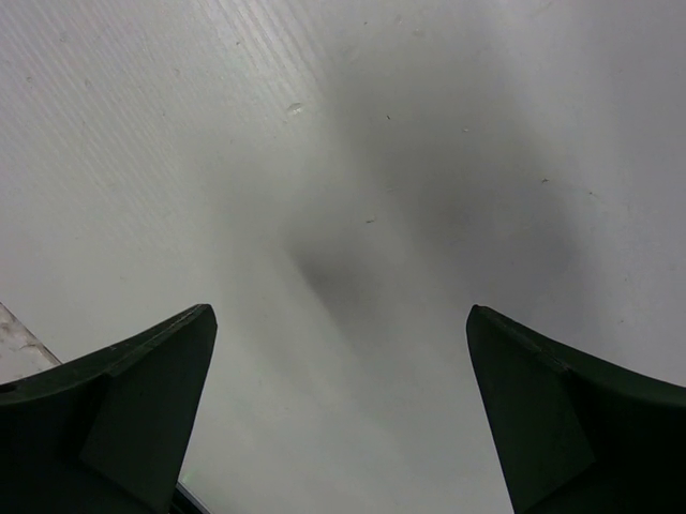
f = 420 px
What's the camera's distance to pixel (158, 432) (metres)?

0.105

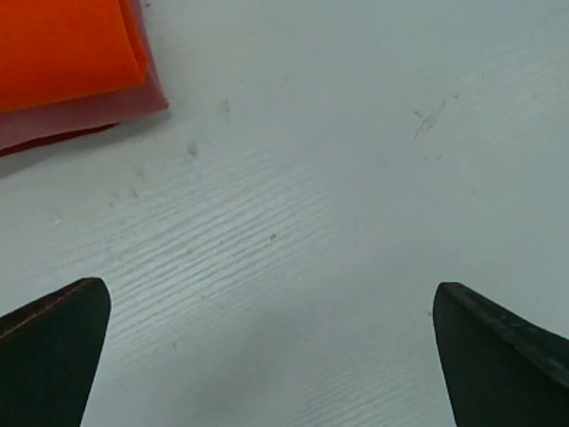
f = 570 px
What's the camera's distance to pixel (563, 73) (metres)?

0.326

